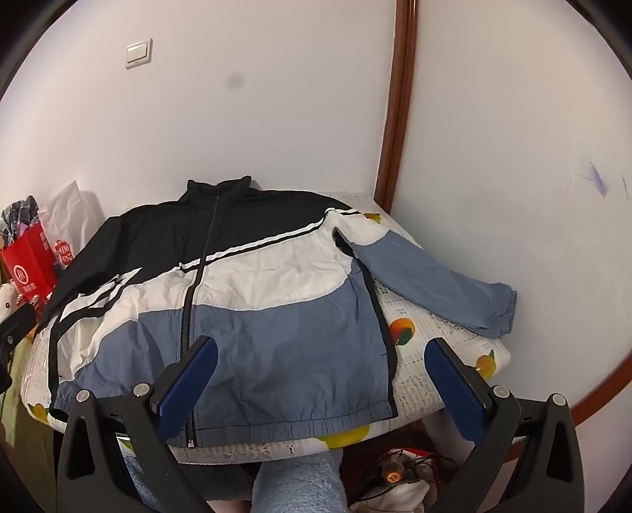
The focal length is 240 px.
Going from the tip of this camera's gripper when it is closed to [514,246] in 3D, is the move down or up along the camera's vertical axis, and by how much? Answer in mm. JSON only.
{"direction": "up", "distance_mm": 76}

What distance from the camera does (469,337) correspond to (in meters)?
0.333

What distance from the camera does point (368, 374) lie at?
10.27 inches

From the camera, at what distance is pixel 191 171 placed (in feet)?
1.976

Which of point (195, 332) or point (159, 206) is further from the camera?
point (159, 206)

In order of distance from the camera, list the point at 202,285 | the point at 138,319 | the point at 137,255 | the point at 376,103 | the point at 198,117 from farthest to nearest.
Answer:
the point at 376,103
the point at 198,117
the point at 137,255
the point at 202,285
the point at 138,319

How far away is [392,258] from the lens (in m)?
0.476

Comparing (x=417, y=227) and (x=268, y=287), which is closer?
(x=268, y=287)

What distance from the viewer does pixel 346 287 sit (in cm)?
38.1

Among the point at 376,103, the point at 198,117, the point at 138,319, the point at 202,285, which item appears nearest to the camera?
the point at 138,319

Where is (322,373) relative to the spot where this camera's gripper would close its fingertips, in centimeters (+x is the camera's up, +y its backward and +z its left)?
(-8.6, -13.3, -0.2)

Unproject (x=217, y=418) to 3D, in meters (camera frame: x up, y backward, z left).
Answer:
(-0.156, -0.200, 0.106)

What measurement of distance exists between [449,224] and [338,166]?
377 millimetres

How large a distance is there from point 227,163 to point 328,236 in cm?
38.7

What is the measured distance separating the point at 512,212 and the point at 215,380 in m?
0.546

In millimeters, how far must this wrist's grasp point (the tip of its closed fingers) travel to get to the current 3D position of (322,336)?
185

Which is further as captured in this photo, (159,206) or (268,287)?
(159,206)

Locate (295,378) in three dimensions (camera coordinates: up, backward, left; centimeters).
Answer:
(-12.5, -25.3, 2.8)

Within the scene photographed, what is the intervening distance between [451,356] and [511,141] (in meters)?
0.469

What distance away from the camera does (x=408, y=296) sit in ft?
1.290

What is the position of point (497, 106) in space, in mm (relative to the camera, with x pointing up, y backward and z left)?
(320, -305, -352)

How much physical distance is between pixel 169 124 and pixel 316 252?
0.558m

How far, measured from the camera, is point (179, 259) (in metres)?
0.418

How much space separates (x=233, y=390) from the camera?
0.226m

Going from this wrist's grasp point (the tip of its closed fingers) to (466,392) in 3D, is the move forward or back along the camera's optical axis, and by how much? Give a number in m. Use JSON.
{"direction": "back", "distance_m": 0.064}

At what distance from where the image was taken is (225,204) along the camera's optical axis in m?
0.599

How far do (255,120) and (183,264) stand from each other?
0.439m
